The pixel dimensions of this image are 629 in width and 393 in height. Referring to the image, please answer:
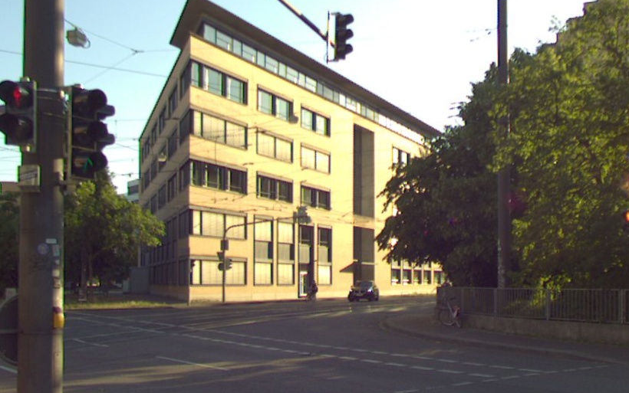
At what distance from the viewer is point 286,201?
68117mm

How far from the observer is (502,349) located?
741 inches

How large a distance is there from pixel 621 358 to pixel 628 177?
480 cm

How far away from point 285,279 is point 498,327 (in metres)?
44.8

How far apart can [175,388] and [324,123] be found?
64.1 m

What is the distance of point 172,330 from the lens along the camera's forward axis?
2771 centimetres

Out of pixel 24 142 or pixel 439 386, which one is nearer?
pixel 24 142

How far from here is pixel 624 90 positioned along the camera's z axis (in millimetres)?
17654

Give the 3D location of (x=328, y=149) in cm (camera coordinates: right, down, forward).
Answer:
(140, -441, 7536)

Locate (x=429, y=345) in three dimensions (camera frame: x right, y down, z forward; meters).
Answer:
(3.29, 4.15, 21.65)

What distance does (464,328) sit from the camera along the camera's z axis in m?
24.6

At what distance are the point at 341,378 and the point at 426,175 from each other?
1693cm

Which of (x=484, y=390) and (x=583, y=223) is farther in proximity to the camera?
(x=583, y=223)

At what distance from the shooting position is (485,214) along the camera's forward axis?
26630 mm

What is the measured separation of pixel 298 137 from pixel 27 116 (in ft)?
208

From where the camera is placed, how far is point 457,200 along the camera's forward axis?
2759cm

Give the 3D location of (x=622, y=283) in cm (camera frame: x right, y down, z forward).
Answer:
(759, 209, 1871)

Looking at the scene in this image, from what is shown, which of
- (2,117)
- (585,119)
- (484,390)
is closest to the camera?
(2,117)

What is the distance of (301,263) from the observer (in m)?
69.1

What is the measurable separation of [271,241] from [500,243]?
41.2 meters

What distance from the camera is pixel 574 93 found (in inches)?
809

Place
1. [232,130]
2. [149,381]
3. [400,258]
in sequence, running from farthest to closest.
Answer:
[232,130], [400,258], [149,381]

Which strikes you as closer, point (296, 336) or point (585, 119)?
point (585, 119)
